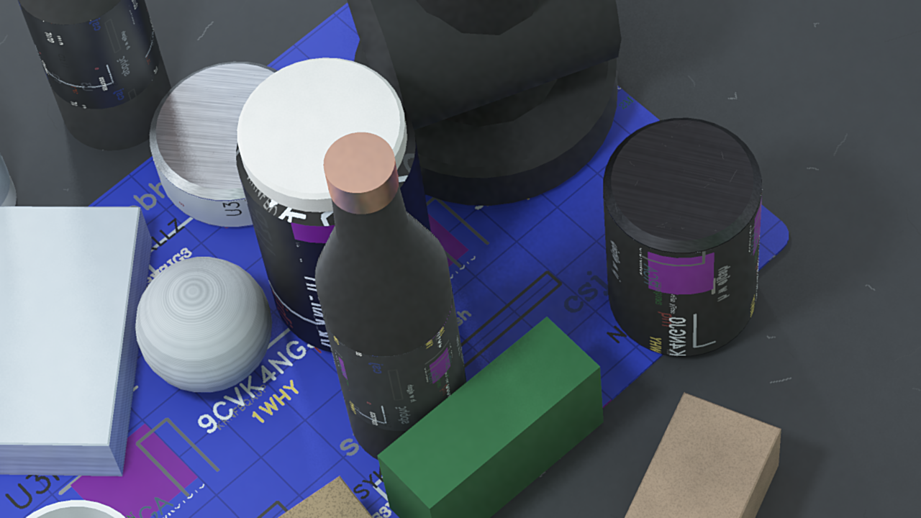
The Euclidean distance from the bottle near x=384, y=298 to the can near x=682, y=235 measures 5.9 inches.
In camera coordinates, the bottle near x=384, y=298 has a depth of 44.1 inches.
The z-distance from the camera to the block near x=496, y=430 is 47.0 inches.
